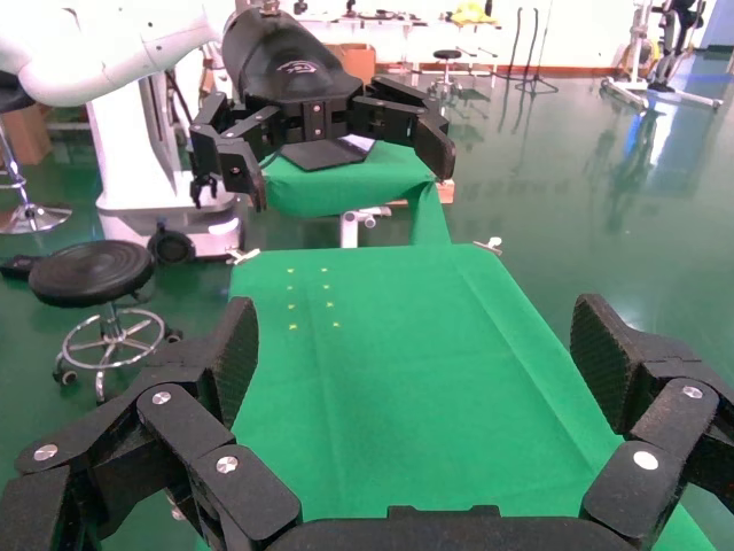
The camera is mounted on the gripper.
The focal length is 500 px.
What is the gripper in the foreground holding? Nothing
Which is further off, pixel 462,356 or pixel 506,458? Format: JSON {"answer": "pixel 462,356"}
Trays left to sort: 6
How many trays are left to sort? There are 6 trays left to sort.
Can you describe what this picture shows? A robot gripper's black fingers frame a table covered in green cloth with small yellow marks on it, with a white robot arm and another black gripper beyond it in a room with a green floor.
From where the camera stands, is the green cloth seen at 411,332 or pixel 577,408 closer? Format: JSON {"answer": "pixel 577,408"}
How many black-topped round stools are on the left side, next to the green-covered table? One
how far apart the green cloth seen at 411,332 and pixel 392,87
I need it in millimetres. Format: JSON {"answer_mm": 588}
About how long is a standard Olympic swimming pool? An Olympic swimming pool is 50 metres long.
